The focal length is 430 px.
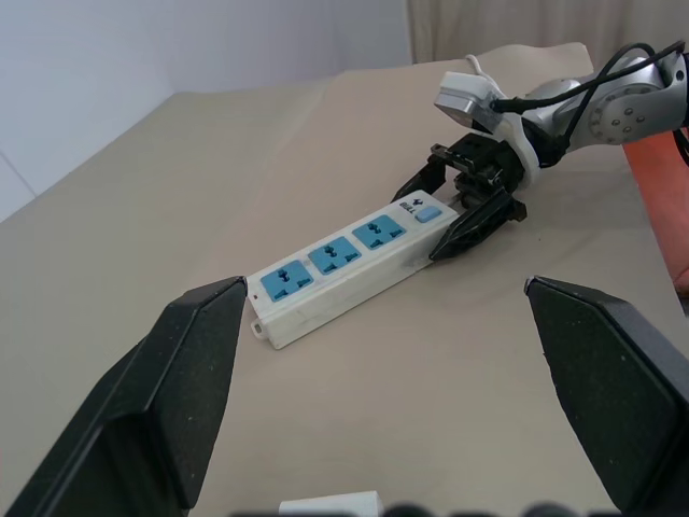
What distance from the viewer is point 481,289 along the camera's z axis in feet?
1.031

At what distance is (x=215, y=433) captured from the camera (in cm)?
8.1

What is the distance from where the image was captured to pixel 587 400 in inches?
3.11

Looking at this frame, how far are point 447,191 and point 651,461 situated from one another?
1.170ft

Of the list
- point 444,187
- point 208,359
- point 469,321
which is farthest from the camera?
point 444,187

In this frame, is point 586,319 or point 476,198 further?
point 476,198

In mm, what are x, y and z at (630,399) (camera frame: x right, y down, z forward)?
(46, 22, 67)

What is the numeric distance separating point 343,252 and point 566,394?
0.816 feet

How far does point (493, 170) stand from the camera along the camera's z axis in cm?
33.0

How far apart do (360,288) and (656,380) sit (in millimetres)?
260

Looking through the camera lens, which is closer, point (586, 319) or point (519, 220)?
point (586, 319)

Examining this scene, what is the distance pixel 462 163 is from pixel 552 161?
80 mm

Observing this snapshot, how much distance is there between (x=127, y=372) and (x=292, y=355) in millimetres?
247

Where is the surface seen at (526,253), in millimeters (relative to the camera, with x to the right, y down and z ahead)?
(143, -4, 332)

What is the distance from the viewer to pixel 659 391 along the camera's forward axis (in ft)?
0.200

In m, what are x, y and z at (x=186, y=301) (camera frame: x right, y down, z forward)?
(-0.029, 0.008, 0.080)

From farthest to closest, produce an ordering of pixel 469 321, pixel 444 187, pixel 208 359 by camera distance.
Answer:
pixel 444 187
pixel 469 321
pixel 208 359

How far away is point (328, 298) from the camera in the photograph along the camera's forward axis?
1.016 ft

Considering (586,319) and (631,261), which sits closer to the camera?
(586,319)

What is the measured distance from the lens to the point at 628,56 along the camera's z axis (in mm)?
328

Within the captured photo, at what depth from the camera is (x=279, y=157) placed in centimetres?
56.5

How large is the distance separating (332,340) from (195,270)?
176 millimetres

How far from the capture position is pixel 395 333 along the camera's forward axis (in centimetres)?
30.2
